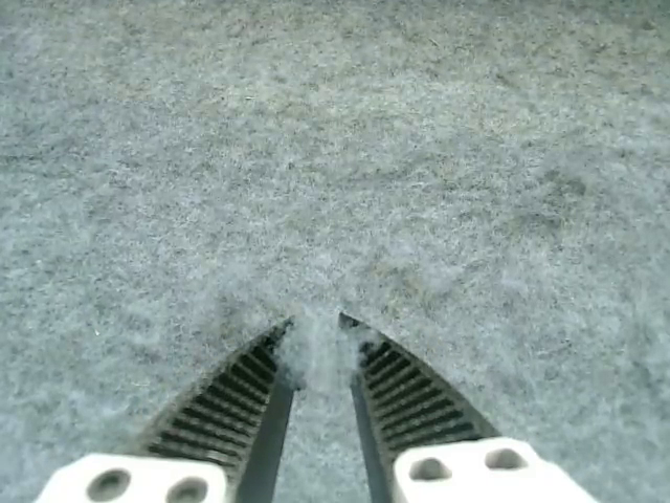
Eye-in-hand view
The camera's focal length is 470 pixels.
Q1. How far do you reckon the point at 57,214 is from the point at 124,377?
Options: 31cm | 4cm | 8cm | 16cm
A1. 8cm

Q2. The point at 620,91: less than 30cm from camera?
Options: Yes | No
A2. Yes

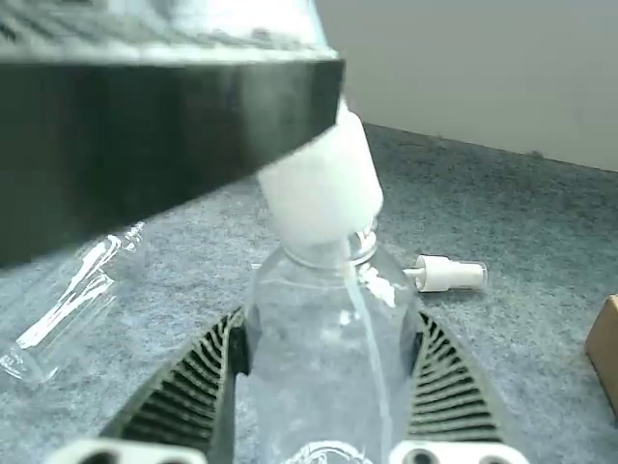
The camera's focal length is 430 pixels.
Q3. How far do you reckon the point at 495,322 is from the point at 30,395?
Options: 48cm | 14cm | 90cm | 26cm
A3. 26cm

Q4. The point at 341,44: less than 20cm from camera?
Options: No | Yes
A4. No

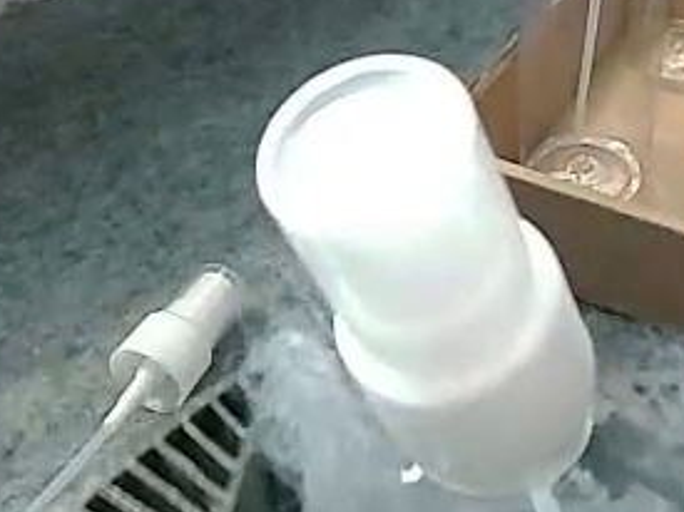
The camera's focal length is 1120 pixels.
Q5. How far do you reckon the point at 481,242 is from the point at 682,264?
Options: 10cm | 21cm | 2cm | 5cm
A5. 21cm

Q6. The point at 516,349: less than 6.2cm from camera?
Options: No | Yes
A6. No

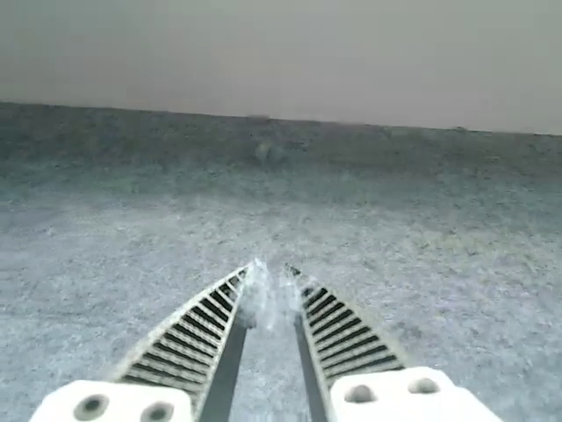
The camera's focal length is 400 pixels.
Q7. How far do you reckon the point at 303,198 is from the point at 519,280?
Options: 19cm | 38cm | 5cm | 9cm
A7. 19cm

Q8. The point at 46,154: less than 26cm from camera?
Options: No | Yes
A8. No

